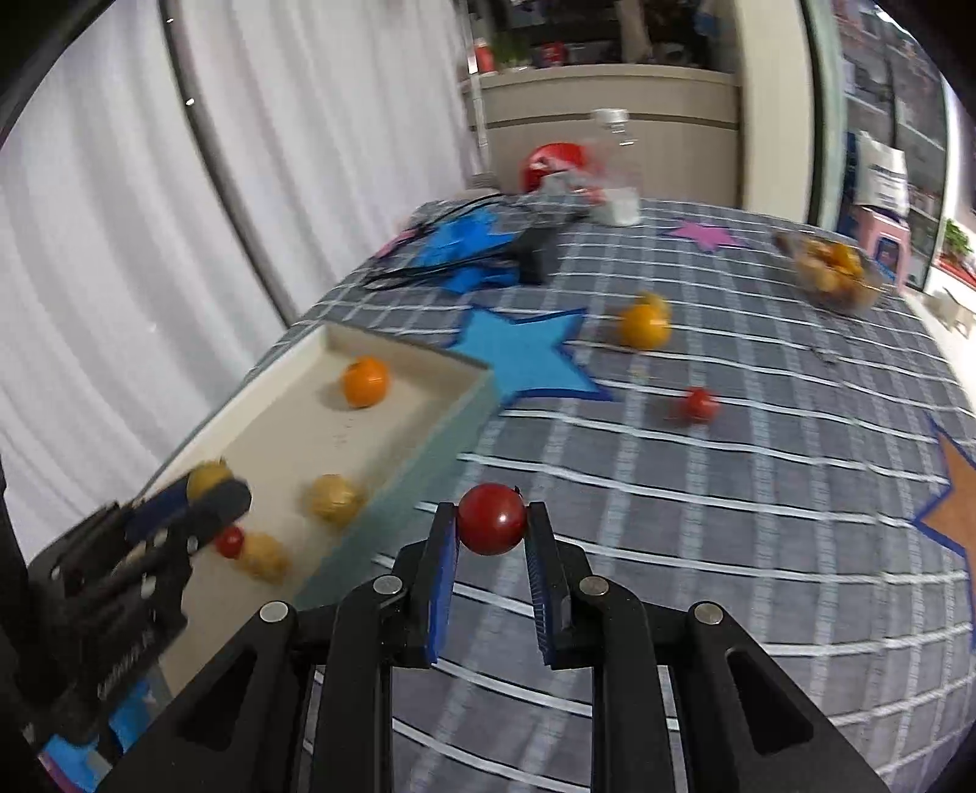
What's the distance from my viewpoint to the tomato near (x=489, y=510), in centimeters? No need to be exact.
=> That's 10 cm.
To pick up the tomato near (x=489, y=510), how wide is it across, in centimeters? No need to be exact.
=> About 2 cm.
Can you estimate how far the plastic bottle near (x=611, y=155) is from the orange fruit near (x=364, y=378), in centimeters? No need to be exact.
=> ~39 cm
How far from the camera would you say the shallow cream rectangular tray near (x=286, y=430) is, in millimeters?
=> Approximately 274 mm.
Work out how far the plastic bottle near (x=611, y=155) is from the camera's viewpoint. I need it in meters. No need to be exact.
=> Somewhere near 0.36 m.
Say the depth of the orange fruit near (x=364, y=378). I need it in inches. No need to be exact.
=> 10 in, roughly.
